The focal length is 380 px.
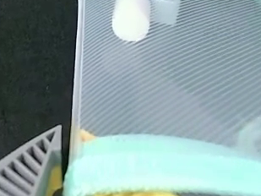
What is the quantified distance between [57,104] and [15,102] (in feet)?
0.095

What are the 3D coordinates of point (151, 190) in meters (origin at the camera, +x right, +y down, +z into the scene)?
(0.005, 0.023, 0.099)

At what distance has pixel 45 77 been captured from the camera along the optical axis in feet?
0.861

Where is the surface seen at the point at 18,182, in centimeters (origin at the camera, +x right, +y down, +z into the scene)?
(-3.0, 2.2, 10.0)

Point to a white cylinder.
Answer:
(129, 15)

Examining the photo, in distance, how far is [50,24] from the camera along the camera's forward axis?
0.262m

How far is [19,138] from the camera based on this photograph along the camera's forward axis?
0.262m

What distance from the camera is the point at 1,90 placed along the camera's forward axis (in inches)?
10.23

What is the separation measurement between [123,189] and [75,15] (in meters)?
0.187

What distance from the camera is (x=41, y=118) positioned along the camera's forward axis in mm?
263

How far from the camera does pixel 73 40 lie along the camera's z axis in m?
0.264

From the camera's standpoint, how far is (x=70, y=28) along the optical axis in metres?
0.263

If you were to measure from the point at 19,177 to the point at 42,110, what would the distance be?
0.537 feet

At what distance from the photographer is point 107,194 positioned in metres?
0.099
